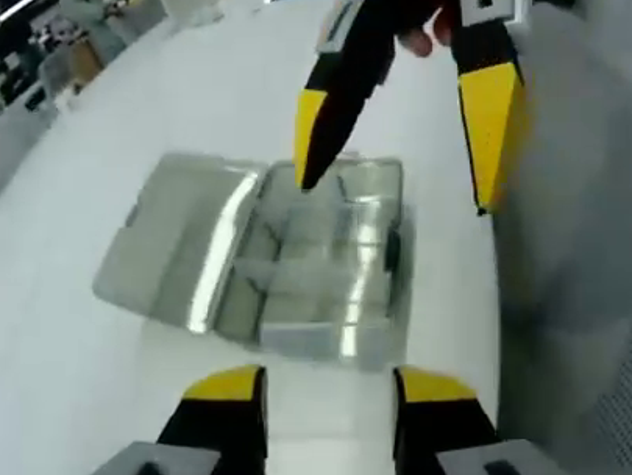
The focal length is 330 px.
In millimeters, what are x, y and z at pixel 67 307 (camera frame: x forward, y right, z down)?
(328, -316, 91)

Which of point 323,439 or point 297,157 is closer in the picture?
point 297,157

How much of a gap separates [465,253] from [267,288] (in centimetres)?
16.7

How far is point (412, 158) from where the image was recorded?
1.077ft

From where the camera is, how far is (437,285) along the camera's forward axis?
24.8cm

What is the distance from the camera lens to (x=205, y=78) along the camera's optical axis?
1.895 feet

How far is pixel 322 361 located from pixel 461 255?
141 millimetres

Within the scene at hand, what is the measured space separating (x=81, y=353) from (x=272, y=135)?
35.3cm

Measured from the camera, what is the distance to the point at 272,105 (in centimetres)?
44.9

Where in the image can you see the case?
(275,263)

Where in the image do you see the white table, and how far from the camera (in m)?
(60, 380), 0.270 m

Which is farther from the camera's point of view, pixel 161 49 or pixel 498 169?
pixel 161 49

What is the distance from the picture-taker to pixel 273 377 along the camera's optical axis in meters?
0.24

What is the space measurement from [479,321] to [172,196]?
0.951 feet

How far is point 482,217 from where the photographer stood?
27.0 cm

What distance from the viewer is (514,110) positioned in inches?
3.35

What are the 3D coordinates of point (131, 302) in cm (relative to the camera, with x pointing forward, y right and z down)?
(23.4, -14.8, 5.3)

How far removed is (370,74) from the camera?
0.15 metres
